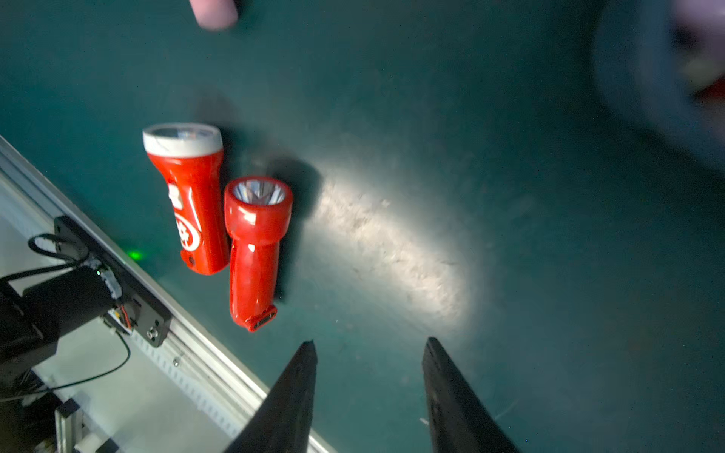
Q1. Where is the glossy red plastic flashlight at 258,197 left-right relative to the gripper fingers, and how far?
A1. Maybe 7.8 cm left.

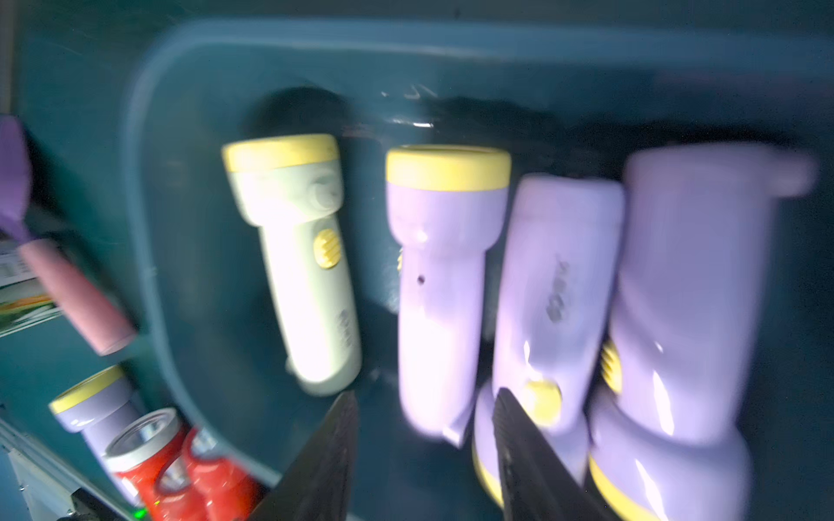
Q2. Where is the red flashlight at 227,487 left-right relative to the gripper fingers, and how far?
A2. Maybe 13.8 cm left.

